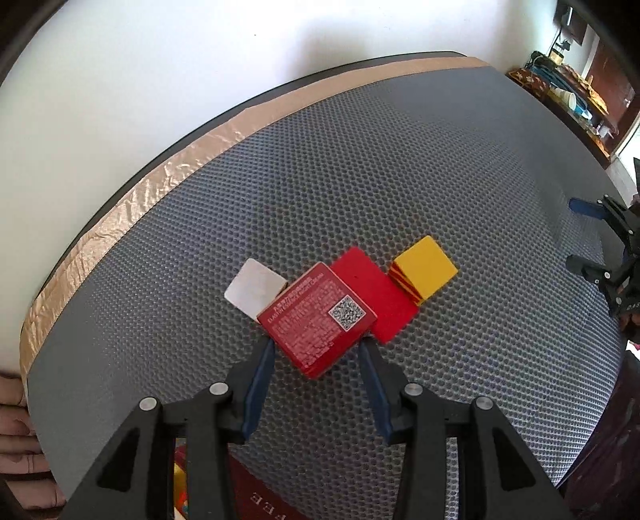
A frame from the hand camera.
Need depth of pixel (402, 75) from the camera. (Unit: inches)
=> 11.1 in
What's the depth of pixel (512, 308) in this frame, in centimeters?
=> 17.0 cm
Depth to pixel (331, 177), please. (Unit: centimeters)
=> 22.4 cm
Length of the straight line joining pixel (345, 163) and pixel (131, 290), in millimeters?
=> 260 mm
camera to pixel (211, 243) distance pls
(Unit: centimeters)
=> 21.2 cm
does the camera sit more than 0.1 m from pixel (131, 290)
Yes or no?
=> Yes
